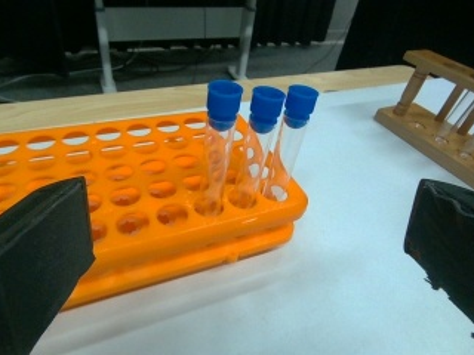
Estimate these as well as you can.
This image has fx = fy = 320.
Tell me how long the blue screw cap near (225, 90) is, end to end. Roughly 0.023 m.
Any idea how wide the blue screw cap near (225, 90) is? Around 0.015 m across.
